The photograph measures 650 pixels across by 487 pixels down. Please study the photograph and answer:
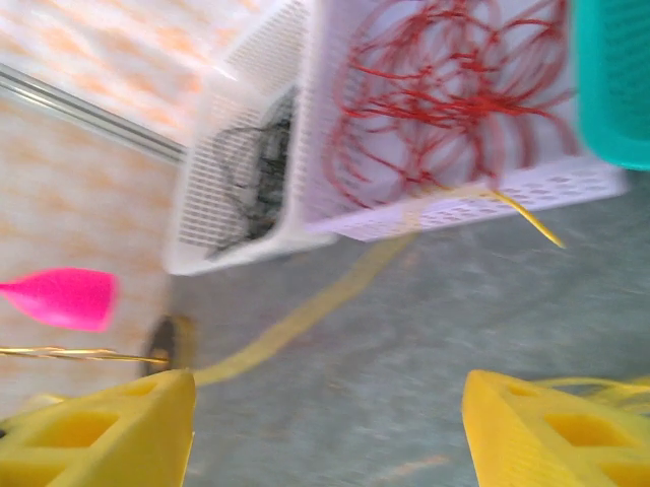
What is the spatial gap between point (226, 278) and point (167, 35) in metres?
0.38

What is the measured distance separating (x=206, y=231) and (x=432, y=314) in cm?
34.9

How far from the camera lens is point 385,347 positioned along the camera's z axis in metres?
0.37

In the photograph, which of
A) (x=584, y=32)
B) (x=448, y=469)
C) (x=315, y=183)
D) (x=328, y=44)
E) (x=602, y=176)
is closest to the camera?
(x=584, y=32)

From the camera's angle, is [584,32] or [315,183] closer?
[584,32]

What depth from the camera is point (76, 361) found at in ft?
2.28

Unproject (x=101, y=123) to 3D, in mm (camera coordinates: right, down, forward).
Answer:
(-454, -233, 783)

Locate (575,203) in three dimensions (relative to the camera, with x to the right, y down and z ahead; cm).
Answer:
(18.0, -2.7, 28.7)

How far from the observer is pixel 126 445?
6.3 cm

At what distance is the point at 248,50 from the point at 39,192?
1.518ft

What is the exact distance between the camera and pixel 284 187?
0.54 m

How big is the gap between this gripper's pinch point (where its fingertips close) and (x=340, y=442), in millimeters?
327

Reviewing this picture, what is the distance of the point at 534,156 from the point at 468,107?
8.1cm

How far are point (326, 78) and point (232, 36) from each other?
262 millimetres

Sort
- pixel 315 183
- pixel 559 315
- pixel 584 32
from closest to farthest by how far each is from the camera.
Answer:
pixel 584 32 < pixel 559 315 < pixel 315 183

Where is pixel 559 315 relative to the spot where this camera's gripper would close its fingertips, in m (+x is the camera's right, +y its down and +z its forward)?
(0.161, 0.017, 0.183)

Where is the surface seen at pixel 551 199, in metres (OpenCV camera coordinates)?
(0.160, -0.029, 0.282)

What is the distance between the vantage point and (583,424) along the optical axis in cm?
7.1

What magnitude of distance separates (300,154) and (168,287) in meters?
0.51

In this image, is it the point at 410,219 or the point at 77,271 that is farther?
the point at 77,271

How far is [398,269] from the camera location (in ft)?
1.26

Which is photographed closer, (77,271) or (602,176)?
(602,176)

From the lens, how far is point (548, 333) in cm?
27.7

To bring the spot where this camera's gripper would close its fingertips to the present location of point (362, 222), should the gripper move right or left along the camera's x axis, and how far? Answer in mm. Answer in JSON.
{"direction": "right", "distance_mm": 27}

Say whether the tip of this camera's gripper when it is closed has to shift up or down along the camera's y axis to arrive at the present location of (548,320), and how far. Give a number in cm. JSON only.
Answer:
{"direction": "down", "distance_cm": 2.2}

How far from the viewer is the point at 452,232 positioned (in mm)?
353

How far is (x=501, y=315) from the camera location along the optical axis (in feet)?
1.00
